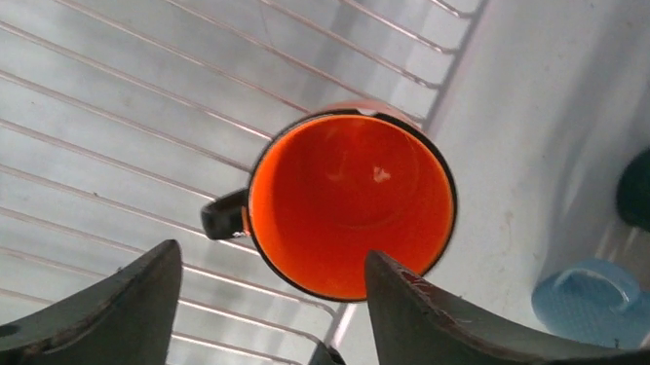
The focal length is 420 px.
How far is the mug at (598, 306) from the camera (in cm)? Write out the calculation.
Actual size ≈ 9.0 cm
Endpoints: (549, 278), (647, 335)
Size in pixels = √((647 - 549)² + (335 - 278)²) = 113 px
Depth = focal length × actual size / size in pixels = 420 × 9.0 / 113 = 33.5 cm
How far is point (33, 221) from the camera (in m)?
0.28
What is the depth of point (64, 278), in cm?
29.0
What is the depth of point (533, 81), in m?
0.34
